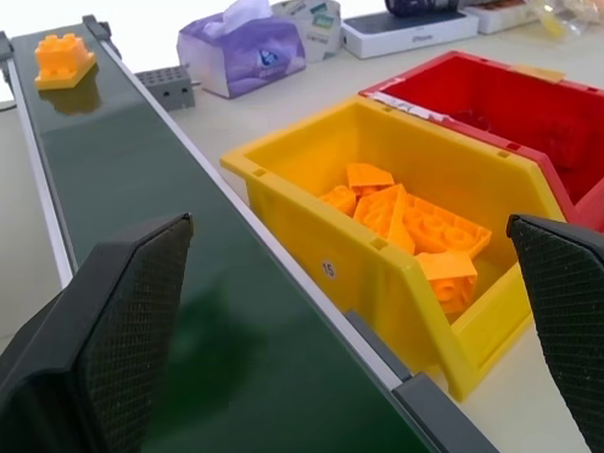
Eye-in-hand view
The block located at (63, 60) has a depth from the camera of 42.6 centimeters.
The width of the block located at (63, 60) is 5.1 centimeters.
